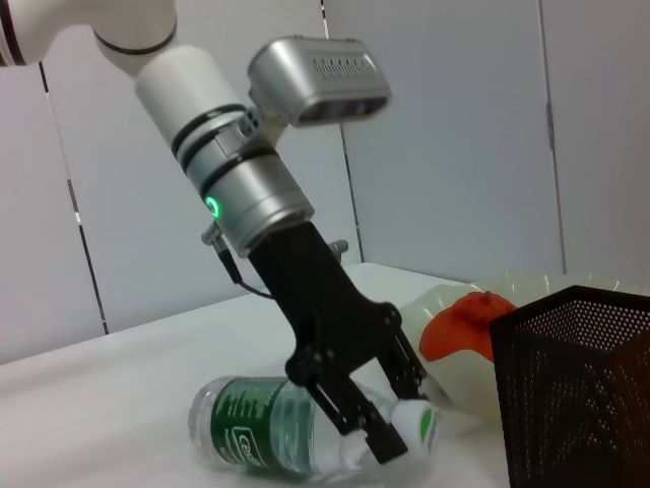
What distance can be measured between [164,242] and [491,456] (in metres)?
0.585

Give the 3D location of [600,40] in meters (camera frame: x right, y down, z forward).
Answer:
(0.234, -0.179, 0.541)

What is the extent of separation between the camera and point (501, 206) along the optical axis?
69.7 cm

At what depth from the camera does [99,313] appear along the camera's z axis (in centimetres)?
83.3

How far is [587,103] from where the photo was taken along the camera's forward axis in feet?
1.863

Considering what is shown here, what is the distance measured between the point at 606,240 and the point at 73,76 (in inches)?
25.48

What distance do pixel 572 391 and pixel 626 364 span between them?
0.029 m

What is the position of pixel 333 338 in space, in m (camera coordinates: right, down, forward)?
(0.001, 0.048, 0.321)

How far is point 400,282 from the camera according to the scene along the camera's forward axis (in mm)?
835

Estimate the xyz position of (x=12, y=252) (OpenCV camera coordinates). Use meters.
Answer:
(-0.399, 0.009, 0.776)

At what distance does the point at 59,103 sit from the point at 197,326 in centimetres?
32.8

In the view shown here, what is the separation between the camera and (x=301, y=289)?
32.8cm

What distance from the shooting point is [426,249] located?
0.838 m

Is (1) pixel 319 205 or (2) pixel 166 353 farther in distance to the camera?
(1) pixel 319 205

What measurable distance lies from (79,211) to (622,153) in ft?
2.096

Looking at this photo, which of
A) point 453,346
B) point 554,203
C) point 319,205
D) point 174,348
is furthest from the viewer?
point 319,205

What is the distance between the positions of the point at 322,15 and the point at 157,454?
2.210 ft

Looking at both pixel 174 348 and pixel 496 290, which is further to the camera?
pixel 174 348

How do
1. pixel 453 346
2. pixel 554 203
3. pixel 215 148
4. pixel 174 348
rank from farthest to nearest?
pixel 174 348
pixel 554 203
pixel 453 346
pixel 215 148

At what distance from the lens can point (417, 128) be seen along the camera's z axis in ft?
2.587

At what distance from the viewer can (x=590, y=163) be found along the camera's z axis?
58.2 centimetres

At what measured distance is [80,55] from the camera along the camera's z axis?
2.550ft

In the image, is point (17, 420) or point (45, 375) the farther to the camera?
point (45, 375)
